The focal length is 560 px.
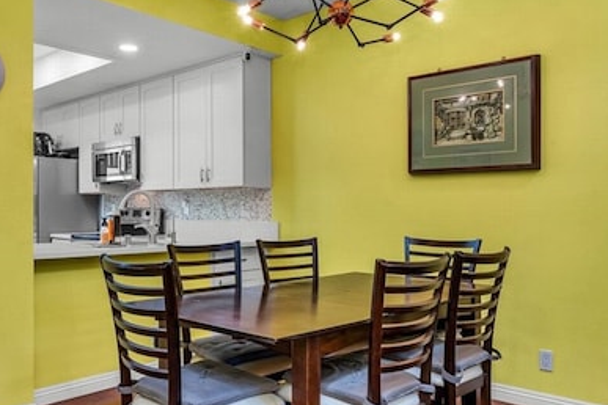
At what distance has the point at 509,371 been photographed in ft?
11.2

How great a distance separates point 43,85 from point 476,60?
13.1 feet

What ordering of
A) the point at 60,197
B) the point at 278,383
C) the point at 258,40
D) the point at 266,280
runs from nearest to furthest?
the point at 278,383 → the point at 266,280 → the point at 258,40 → the point at 60,197

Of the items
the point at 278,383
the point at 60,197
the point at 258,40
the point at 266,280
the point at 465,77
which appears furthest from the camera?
the point at 60,197

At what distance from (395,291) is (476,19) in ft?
7.49

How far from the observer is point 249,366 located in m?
2.40

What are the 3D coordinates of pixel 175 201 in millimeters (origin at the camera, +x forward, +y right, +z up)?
(5378, -1266, 8)

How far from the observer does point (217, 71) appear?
4.44m

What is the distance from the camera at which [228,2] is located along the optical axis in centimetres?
398

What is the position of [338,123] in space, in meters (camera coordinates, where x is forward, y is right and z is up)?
(4.16, 0.24, 0.58)

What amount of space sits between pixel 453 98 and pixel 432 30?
1.57 feet

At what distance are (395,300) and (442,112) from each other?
1.70 m

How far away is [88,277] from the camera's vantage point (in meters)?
3.35

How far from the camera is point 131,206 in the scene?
535 cm

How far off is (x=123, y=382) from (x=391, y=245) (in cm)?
227

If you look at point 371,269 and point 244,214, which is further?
point 244,214

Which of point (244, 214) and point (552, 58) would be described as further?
point (244, 214)

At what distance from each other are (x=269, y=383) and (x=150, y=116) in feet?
11.5

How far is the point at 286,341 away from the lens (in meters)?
1.77

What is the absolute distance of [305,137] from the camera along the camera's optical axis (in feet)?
14.3

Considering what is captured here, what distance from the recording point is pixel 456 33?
3.60m

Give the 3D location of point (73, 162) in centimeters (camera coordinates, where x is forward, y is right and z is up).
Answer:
(582, -249, 43)

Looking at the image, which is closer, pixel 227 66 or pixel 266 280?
pixel 266 280
